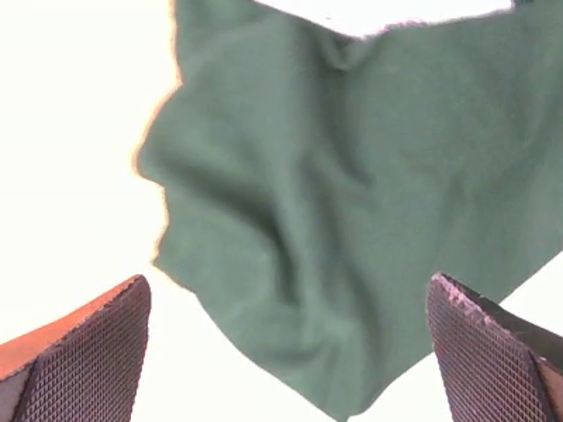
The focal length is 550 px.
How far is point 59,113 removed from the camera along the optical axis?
37.0cm

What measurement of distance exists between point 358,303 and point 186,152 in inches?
5.34

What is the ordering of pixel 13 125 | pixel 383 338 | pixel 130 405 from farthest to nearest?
pixel 13 125 → pixel 383 338 → pixel 130 405

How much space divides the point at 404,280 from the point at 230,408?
0.474ft

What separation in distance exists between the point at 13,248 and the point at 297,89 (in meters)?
0.256

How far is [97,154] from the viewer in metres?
0.362

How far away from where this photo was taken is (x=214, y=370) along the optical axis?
1.149 ft

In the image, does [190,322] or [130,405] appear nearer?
[130,405]

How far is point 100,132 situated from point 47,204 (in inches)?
2.88

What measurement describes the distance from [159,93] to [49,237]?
0.141m

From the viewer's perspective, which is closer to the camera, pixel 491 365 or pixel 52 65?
pixel 491 365

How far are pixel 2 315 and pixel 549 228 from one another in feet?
1.291

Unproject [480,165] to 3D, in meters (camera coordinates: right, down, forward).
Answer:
(0.097, -0.022, 0.264)

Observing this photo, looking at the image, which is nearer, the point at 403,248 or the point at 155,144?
the point at 403,248

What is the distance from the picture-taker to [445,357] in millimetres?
133

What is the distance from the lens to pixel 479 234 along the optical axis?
26.9 cm

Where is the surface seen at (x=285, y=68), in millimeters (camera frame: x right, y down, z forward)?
(2, -78, 298)

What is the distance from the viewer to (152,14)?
1.074 feet

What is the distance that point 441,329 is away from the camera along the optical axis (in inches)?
5.40

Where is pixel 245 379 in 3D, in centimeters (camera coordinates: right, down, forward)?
(-2.2, 10.5, 34.1)

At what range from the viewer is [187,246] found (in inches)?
13.49

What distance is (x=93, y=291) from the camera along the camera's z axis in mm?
384

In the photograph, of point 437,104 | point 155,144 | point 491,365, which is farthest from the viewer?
point 155,144
